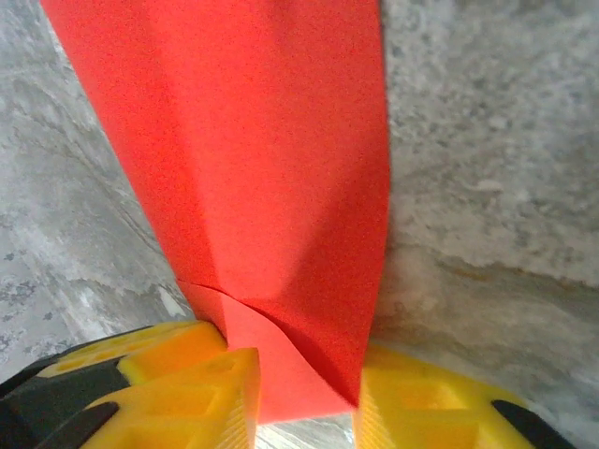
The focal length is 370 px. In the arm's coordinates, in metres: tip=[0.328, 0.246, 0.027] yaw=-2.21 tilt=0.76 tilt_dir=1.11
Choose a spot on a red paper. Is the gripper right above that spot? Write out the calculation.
Red paper: pixel (240, 109)
Where the gripper would land: (319, 349)
Error right in the picture ≈ -0.023 m
Error up in the picture ≈ 0.059 m
Picture right, in the arm's axes = (cos(yaw), sin(yaw)) = (cos(-2.21), sin(-2.21)) = (-0.597, -0.803)
Picture up, in the arm's axes = (-sin(yaw), cos(yaw)) = (0.803, -0.597)
Move = error right × picture right + error up × picture up = -0.023 × (-0.597, -0.803) + 0.059 × (0.803, -0.597) = (0.061, -0.017) m
New position = tip + move = (0.328, 0.246) + (0.061, -0.017) = (0.389, 0.229) m
Length of the move = √(0.061² + (-0.017)²) = 0.063 m
Lined up (within 0.02 m)? 0.063 ≥ 0.02, so no
